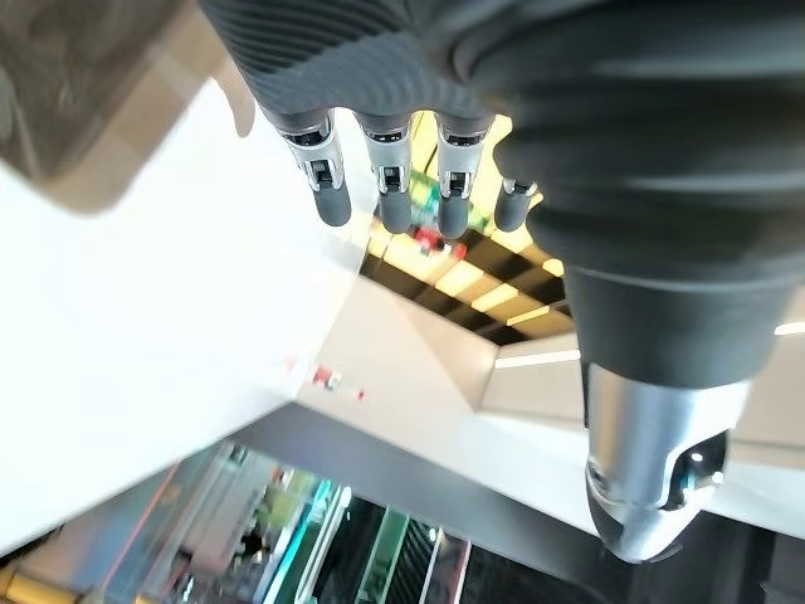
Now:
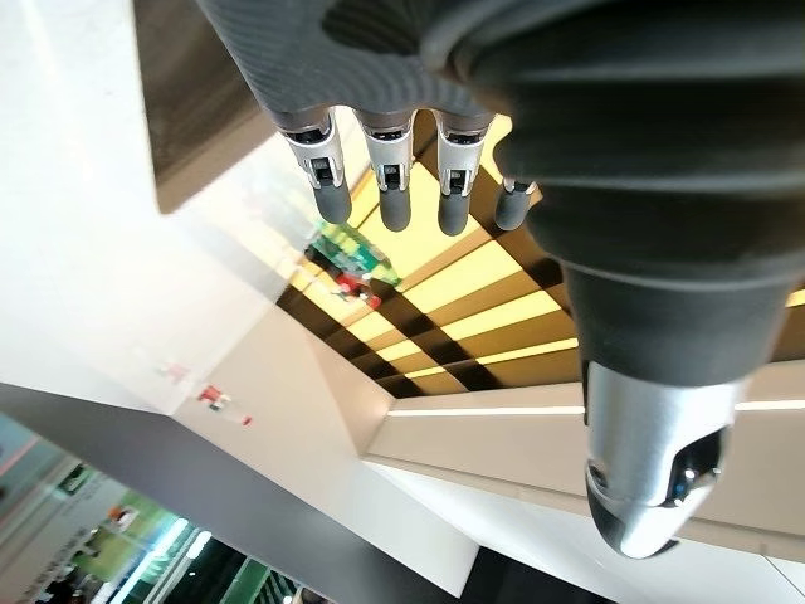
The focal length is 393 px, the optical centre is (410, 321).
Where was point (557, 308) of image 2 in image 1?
hidden
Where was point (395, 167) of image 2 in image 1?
on the gripper
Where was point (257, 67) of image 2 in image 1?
on the gripper
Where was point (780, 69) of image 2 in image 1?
on the gripper
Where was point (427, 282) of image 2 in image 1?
hidden
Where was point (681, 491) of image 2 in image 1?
on the gripper
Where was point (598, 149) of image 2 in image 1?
on the gripper
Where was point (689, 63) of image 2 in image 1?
on the gripper
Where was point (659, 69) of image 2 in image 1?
on the gripper
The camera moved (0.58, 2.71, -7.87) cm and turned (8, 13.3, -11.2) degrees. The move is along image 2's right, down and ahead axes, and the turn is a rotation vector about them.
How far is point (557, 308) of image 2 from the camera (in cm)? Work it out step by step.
Same point in image 1: hidden, so can't triangulate
Depth ≈ 80.4 cm
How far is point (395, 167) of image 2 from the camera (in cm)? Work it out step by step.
Same point in image 1: it moves with the camera, so can't triangulate
Depth ≈ 15.6 cm
